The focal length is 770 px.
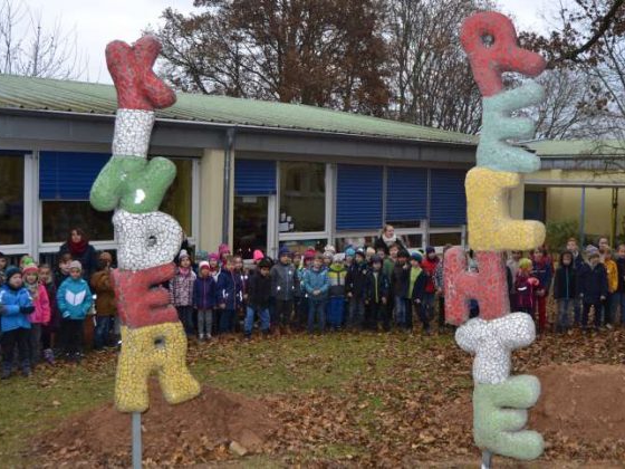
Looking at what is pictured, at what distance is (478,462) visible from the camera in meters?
7.89

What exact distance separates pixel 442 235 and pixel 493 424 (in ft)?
49.8

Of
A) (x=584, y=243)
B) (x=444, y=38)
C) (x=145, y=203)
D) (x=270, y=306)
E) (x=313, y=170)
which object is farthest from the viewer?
(x=444, y=38)

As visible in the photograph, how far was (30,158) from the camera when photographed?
530 inches

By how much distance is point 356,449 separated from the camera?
8.18 m

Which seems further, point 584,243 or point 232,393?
point 584,243

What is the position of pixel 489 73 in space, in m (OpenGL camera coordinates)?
(1.49, 1.36, -6.48)

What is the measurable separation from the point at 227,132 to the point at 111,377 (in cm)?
619

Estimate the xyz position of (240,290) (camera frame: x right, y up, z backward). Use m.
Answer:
(-1.28, -1.00, -13.60)

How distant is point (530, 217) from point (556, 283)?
1951cm

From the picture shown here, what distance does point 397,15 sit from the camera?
36.4 meters

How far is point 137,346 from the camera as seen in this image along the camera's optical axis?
22.1 feet

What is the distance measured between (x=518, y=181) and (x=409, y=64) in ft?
105

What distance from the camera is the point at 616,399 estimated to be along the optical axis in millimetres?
8776

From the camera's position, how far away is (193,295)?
13.1m

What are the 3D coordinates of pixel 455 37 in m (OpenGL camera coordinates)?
(6.76, 9.29, -36.21)

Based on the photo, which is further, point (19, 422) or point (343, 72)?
point (343, 72)

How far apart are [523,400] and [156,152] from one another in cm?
1038

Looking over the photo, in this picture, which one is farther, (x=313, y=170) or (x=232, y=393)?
(x=313, y=170)

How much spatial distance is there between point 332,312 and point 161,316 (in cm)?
783

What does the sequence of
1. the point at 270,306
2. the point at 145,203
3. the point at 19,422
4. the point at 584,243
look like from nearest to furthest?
the point at 145,203
the point at 19,422
the point at 270,306
the point at 584,243

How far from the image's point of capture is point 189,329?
44.0 feet

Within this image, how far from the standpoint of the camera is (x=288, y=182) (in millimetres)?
17290
